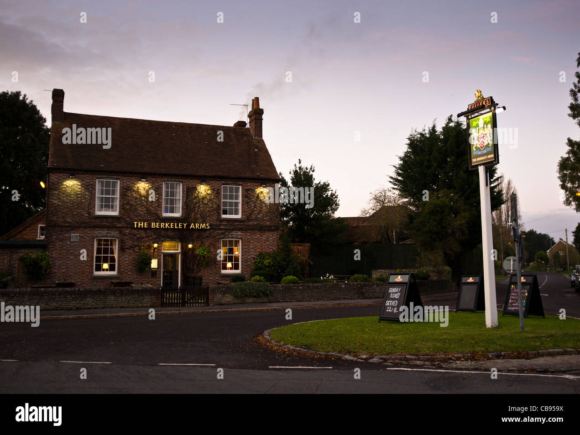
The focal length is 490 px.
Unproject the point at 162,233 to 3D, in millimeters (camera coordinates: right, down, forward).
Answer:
(-7466, 909, 28928)

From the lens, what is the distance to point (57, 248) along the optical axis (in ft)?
88.3

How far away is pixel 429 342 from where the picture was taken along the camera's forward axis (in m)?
11.2

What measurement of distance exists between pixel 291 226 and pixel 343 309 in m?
19.5

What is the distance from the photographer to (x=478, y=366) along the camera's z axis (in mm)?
9145

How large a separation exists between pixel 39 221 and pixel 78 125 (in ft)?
29.3

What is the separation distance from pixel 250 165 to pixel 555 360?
961 inches

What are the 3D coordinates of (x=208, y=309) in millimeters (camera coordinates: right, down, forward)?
(-3610, 4055, 21808)

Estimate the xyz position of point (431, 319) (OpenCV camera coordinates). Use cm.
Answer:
(430, 311, 1500)

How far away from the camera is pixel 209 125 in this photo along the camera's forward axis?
34367mm

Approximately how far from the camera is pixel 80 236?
27.5m

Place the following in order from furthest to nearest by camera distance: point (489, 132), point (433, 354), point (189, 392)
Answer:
point (489, 132)
point (433, 354)
point (189, 392)

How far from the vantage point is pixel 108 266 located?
27877 millimetres

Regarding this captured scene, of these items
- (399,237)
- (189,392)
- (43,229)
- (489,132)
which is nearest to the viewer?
(189,392)

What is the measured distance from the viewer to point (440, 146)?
3961cm

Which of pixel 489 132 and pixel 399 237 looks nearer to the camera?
pixel 489 132

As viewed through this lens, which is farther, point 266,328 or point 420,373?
point 266,328

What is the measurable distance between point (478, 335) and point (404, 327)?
2381 mm

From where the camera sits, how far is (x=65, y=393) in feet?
23.8

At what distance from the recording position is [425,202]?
34950mm

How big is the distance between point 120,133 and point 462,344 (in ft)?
86.5

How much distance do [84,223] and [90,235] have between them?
2.34ft
